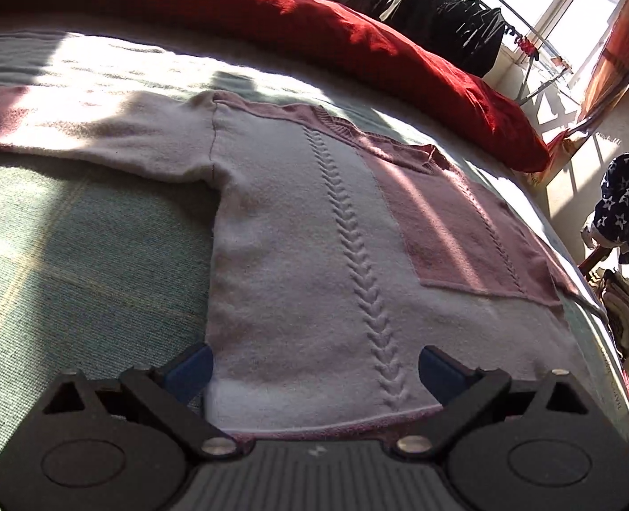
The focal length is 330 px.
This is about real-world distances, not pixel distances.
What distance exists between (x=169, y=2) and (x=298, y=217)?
574mm

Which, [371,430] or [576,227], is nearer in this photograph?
[371,430]

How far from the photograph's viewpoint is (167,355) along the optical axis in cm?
13.7

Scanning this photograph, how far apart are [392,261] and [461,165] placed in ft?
1.367

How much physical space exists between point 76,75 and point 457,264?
1.498 feet

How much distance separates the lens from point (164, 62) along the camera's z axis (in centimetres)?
36.8

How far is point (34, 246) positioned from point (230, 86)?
325 mm

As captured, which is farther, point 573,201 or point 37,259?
point 573,201

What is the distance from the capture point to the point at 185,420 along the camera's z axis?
0.067 metres

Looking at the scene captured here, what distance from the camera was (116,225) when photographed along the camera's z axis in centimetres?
17.1

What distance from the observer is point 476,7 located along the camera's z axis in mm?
1468

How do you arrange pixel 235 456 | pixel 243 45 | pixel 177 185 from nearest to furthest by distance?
pixel 235 456
pixel 177 185
pixel 243 45

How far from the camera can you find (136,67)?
327 millimetres

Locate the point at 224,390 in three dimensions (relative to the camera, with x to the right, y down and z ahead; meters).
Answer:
(-0.038, 0.056, 0.128)

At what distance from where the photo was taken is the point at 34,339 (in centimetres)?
10.7

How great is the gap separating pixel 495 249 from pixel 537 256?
0.105 meters

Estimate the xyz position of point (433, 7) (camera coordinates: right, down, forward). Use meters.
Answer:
(0.547, -1.161, 1.159)

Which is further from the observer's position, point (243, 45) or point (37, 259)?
point (243, 45)

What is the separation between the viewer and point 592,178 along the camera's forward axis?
4.436ft

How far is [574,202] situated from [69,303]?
2105 millimetres

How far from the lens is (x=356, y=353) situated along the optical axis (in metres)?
0.177

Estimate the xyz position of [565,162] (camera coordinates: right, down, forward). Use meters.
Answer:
(1.521, -0.587, 1.543)

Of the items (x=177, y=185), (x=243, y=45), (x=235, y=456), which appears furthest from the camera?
(x=243, y=45)
